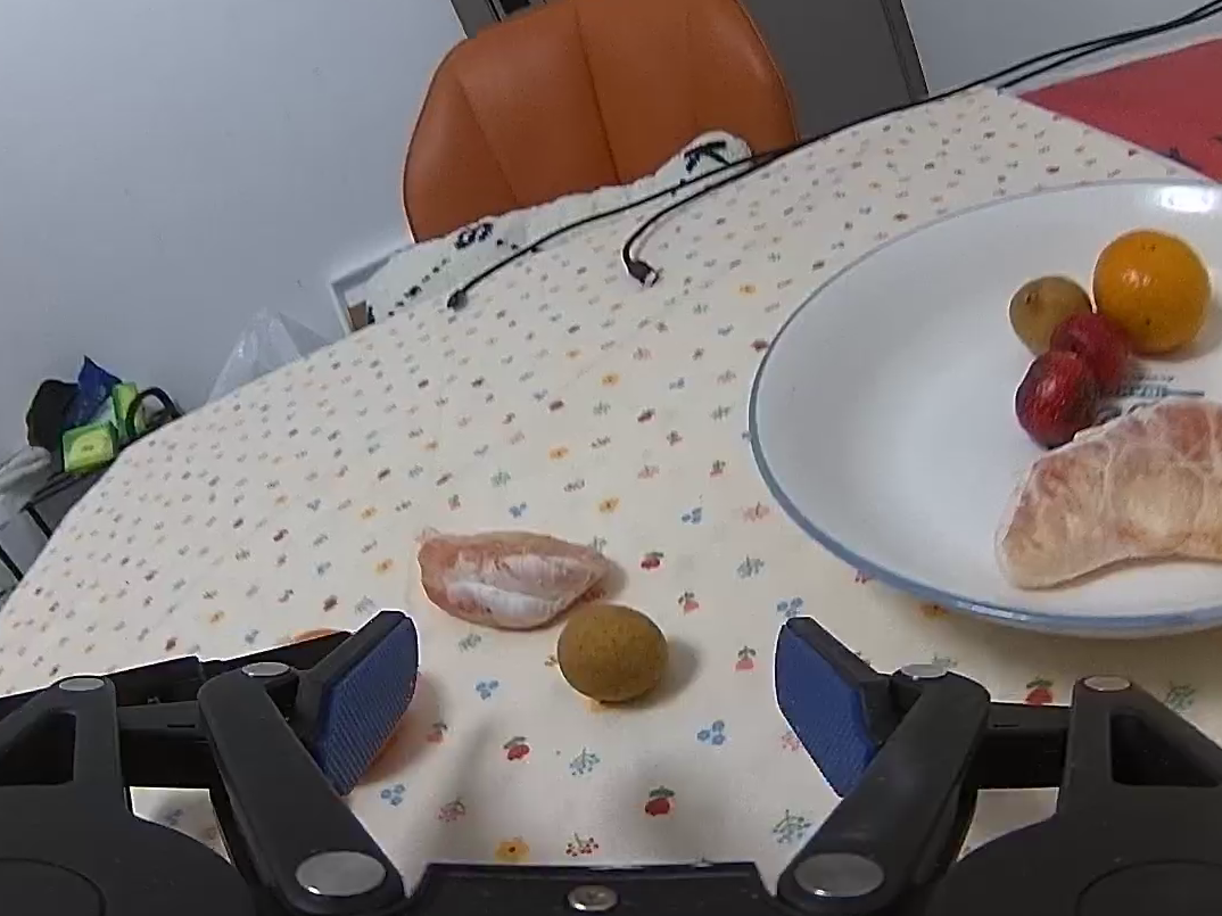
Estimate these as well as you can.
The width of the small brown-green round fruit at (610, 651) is 2.9 cm.
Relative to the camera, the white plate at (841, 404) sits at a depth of 24.8 cm.
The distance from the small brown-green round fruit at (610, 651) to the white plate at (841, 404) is 10.3 cm.
